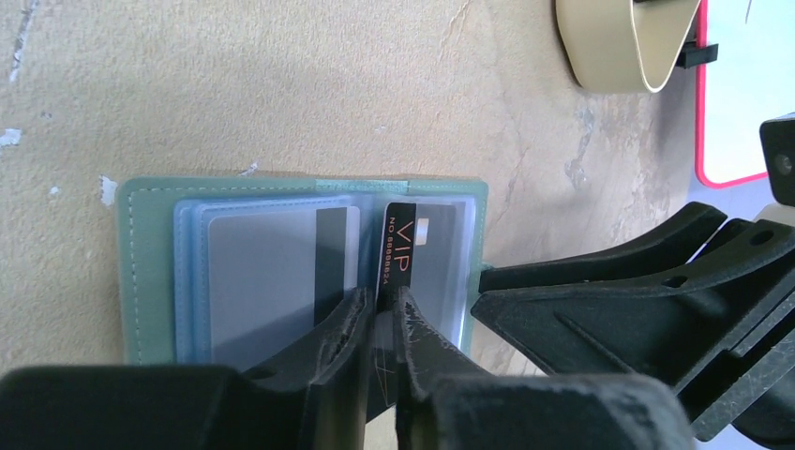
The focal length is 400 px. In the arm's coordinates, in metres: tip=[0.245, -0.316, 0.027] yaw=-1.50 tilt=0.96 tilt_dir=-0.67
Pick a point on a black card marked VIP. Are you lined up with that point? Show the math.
Black card marked VIP: at (401, 246)
Going straight down, the gripper lands at: (351, 285)
Offset right in the image ~ 0.013 m
Offset up in the image ~ 0.016 m
Image right, in the arm's axes = (cos(yaw), sin(yaw)) = (cos(-1.50), sin(-1.50)) = (0.071, -0.997)
Image up, in the arm's axes = (-sin(yaw), cos(yaw)) = (0.997, 0.071)
Move = offset right * image right + offset up * image up = 0.013 * (0.071, -0.997) + 0.016 * (0.997, 0.071) = (0.017, -0.012) m
Goal = tip + move = (0.245, -0.316) + (0.017, -0.012) = (0.262, -0.328) m
Length of the move = sqrt(0.017**2 + (-0.012)**2) = 0.021 m
Lined up (within 0.02 m)? 0.021 >= 0.02, so no
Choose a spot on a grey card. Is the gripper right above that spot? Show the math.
Grey card: at (273, 272)
Going straight down, the gripper lands at: (351, 285)
Offset right in the image ~ -0.037 m
Offset up in the image ~ 0.015 m
Image right, in the arm's axes = (cos(yaw), sin(yaw)) = (cos(-1.50), sin(-1.50)) = (0.071, -0.997)
Image up, in the arm's axes = (-sin(yaw), cos(yaw)) = (0.997, 0.071)
Move = offset right * image right + offset up * image up = -0.037 * (0.071, -0.997) + 0.015 * (0.997, 0.071) = (0.012, 0.038) m
Goal = tip + move = (0.245, -0.316) + (0.012, 0.038) = (0.257, -0.278) m
Length of the move = sqrt(0.012**2 + 0.038**2) = 0.040 m
Lined up (within 0.02 m)? 0.040 >= 0.02, so no
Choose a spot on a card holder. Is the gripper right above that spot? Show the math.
Card holder: at (145, 272)
Going straight down, the gripper lands at: (351, 285)
Offset right in the image ~ -0.071 m
Offset up in the image ~ 0.020 m
Image right, in the arm's axes = (cos(yaw), sin(yaw)) = (cos(-1.50), sin(-1.50)) = (0.071, -0.997)
Image up, in the arm's axes = (-sin(yaw), cos(yaw)) = (0.997, 0.071)
Move = offset right * image right + offset up * image up = -0.071 * (0.071, -0.997) + 0.020 * (0.997, 0.071) = (0.015, 0.072) m
Goal = tip + move = (0.245, -0.316) + (0.015, 0.072) = (0.260, -0.244) m
Length of the move = sqrt(0.015**2 + 0.072**2) = 0.074 m
Lined up (within 0.02 m)? 0.074 >= 0.02, so no
